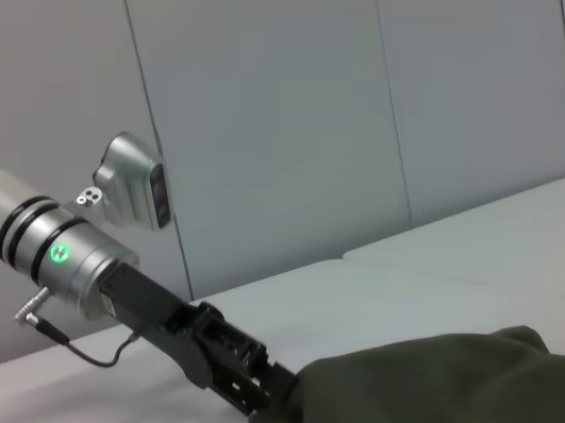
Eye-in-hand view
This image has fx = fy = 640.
> How much distance separates the camera from the spot at 342,251, in metres? A rough figure will do.
1.00 m
> Who is nearer to the camera, the spot at 550,178 or the shirt near 458,400?
The shirt near 458,400
> Which of the spot at 29,26 and the spot at 278,53 is at the greater distance from the camera?
The spot at 278,53
